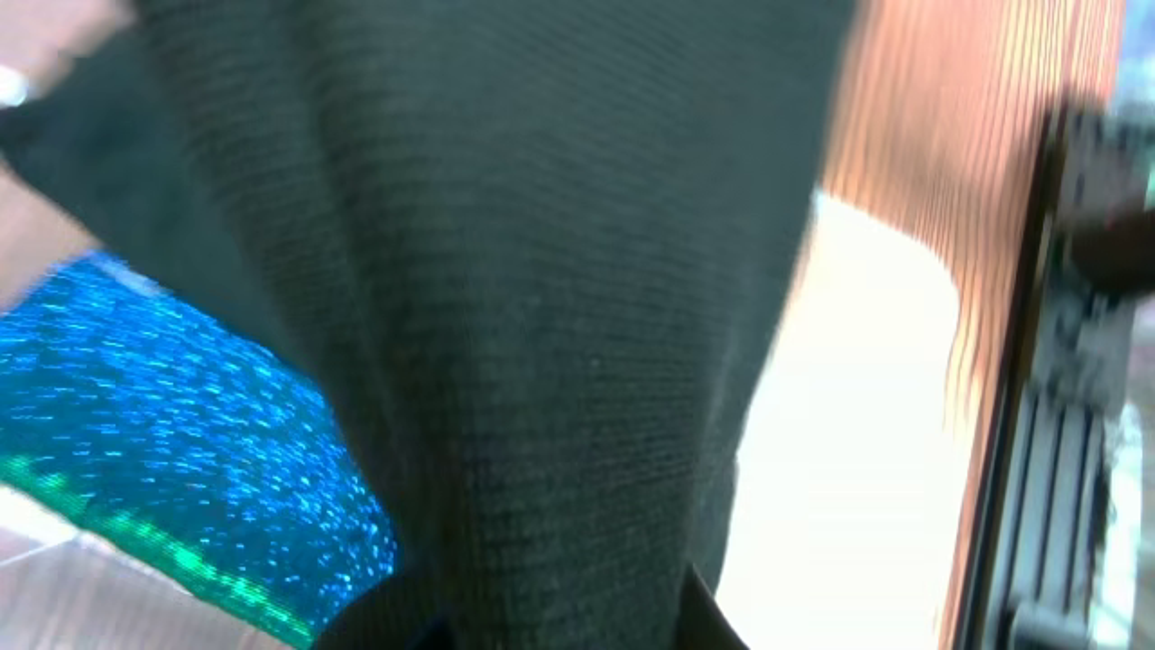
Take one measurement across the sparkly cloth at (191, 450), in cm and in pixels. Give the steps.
Actual size ≈ 9.3 cm
Endpoints: (131, 553), (255, 345)
Apparent size = sqrt((255 - 131)^2 + (553 - 345)^2) = 242 px
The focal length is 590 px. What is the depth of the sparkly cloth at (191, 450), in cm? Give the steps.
Distance = focal length * actual size / apparent size = 590 * 9.3 / 242 = 22.7 cm
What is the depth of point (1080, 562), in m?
0.355
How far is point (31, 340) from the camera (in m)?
0.230
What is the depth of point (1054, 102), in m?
0.437
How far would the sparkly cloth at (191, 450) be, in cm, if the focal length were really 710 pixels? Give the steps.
Distance = focal length * actual size / apparent size = 710 * 9.3 / 242 = 27.3 cm
